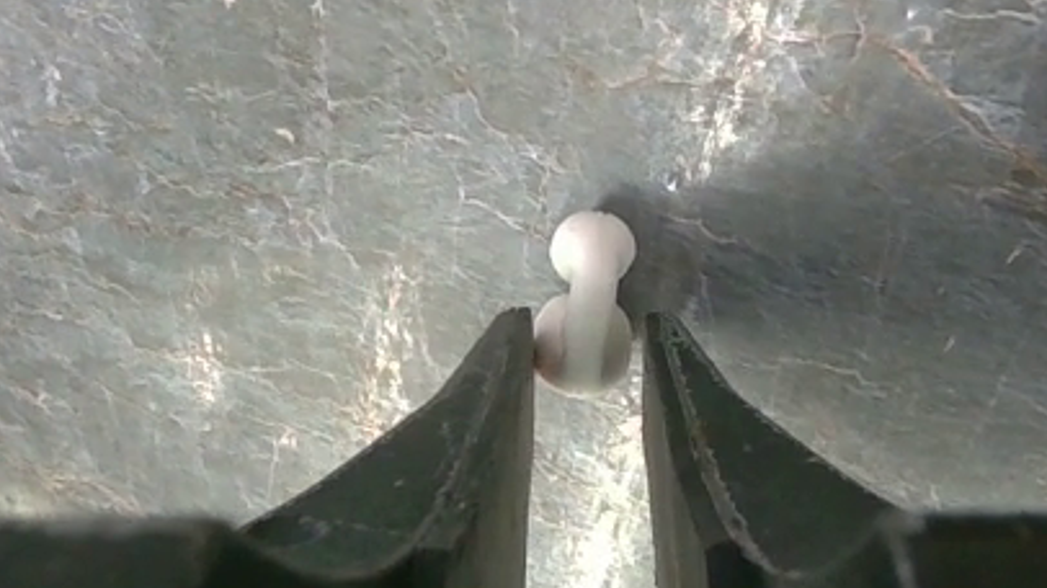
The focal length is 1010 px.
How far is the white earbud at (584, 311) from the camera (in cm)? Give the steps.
True size ~ 2.7 cm
Endpoints: (580, 393), (589, 213)
Apparent size = sqrt((589 - 580)**2 + (393 - 213)**2) = 180 px
Depth = focal length * true size / apparent size = 1010 * 2.7 / 180 = 15.2 cm
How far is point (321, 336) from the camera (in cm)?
20.3
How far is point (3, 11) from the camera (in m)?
0.223
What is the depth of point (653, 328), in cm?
14.0
